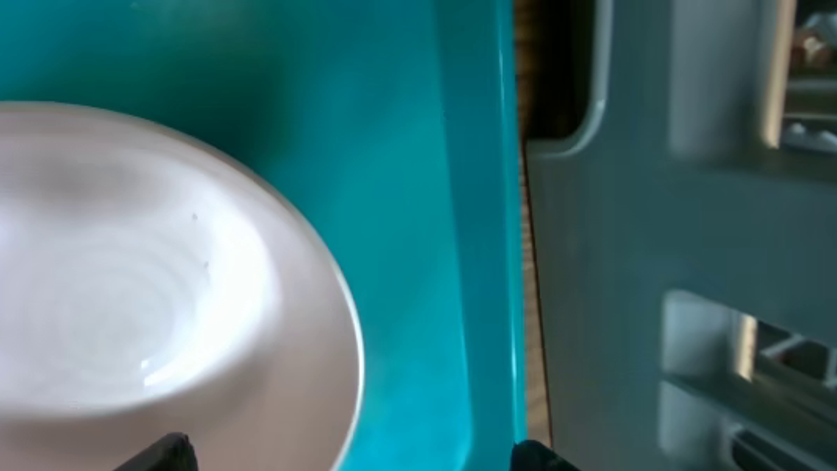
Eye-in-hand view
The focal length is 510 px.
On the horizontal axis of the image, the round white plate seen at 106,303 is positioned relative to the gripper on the left.
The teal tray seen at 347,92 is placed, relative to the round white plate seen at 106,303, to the right in this shot.
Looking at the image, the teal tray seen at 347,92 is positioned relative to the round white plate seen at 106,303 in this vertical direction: up.
